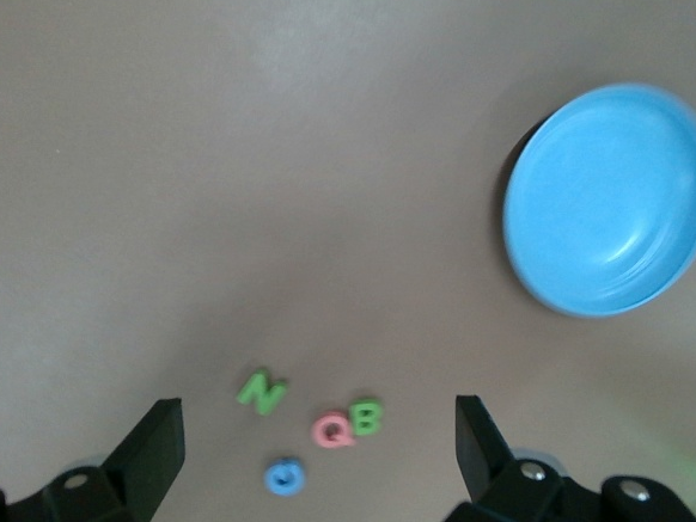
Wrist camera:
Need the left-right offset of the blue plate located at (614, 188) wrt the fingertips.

Roughly 0.252 m right.

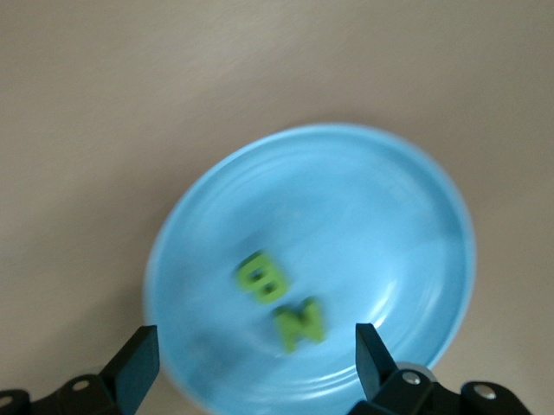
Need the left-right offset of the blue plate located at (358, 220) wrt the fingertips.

Roughly 0.062 m right.

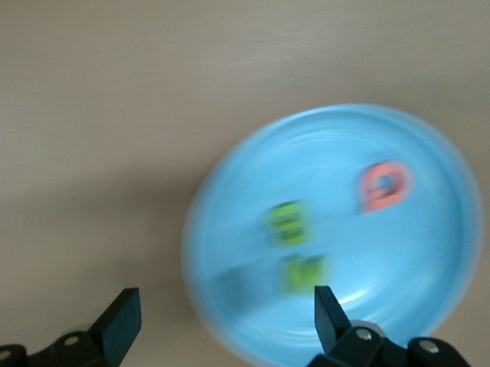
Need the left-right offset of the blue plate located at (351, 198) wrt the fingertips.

Roughly 0.089 m right.

